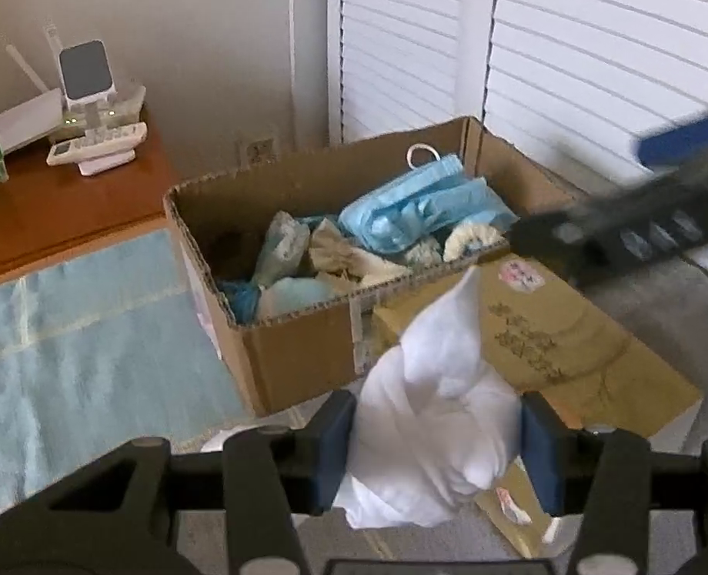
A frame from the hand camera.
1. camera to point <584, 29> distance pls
413 millimeters
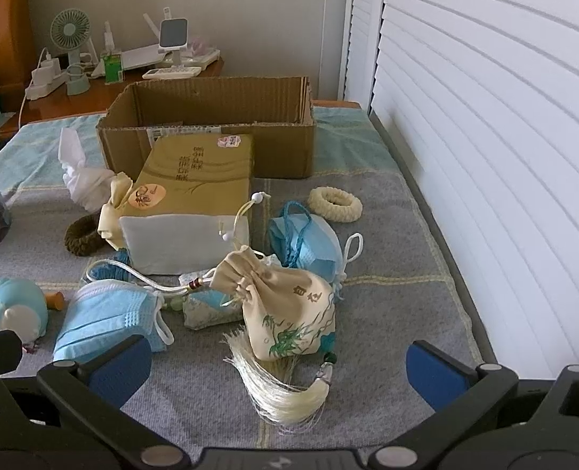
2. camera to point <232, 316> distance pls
264 millimeters
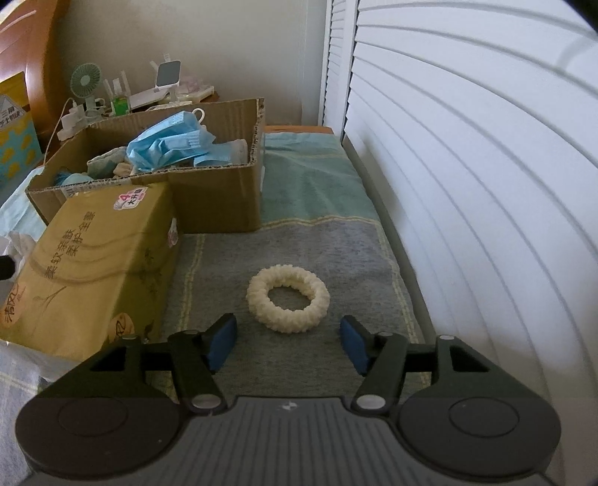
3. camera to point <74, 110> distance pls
558 millimeters
